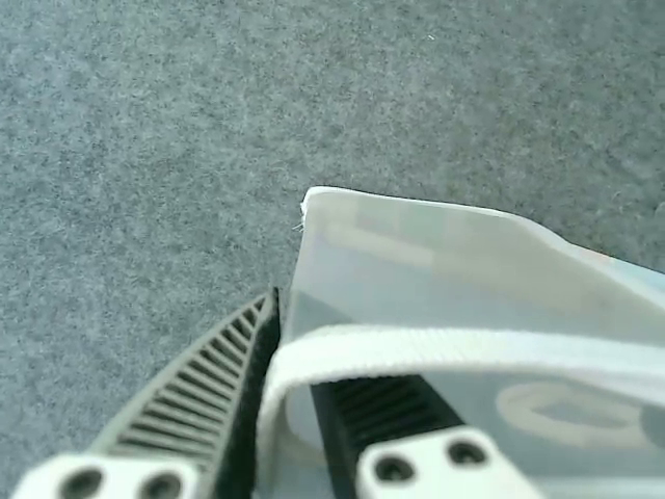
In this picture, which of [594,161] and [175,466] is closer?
[175,466]

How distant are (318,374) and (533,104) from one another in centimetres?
29.1

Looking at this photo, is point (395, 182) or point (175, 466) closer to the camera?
point (175, 466)

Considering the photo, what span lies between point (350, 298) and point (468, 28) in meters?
0.205

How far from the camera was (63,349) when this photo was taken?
0.866 ft

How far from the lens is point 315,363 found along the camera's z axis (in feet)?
0.307

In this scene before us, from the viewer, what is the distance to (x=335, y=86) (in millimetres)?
309

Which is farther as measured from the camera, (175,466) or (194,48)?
(194,48)

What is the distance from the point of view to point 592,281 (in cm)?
27.9

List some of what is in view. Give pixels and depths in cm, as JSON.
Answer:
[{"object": "pouch", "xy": [436, 270], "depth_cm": 27.8}]

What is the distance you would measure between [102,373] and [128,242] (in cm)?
7.5

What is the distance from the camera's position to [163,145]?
0.291m

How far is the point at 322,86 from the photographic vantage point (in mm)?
308

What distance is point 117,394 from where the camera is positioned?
0.858 ft

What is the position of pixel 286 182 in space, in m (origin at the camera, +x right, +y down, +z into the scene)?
(-0.029, -0.043, 0.292)

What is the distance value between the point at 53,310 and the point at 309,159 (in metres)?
0.173

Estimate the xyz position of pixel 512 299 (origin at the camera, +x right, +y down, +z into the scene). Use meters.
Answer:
(0.104, 0.028, 0.273)

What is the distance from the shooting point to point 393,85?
312 millimetres
